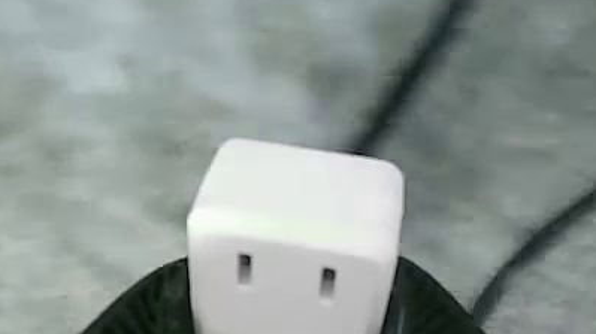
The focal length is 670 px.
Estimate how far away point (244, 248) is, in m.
0.110
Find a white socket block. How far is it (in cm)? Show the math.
Position in the image: (296, 278)
Edges: (188, 266), (389, 300)
Span in pixels = sqrt((389 - 188)^2 + (300 - 266)^2) = 204 px
Real span ≈ 3.5 cm
Depth = focal length * real span / span in pixels = 670 * 3.5 / 204 = 11.5 cm
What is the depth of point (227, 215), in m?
0.109
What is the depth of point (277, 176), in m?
0.113
